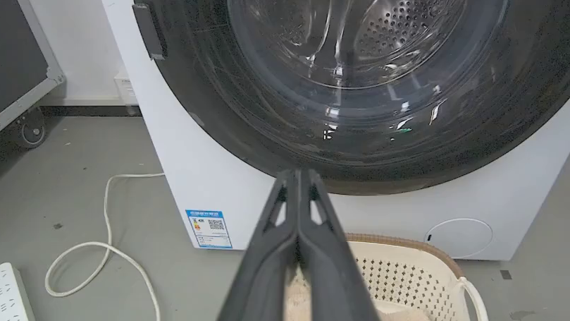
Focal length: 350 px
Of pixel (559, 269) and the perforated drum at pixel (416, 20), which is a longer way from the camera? pixel (559, 269)
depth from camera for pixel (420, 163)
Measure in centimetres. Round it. 44 centimetres
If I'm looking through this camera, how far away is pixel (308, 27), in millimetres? 437 millimetres
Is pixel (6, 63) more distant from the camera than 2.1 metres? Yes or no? no
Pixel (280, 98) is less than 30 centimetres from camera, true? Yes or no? no
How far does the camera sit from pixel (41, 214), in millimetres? 882 millimetres
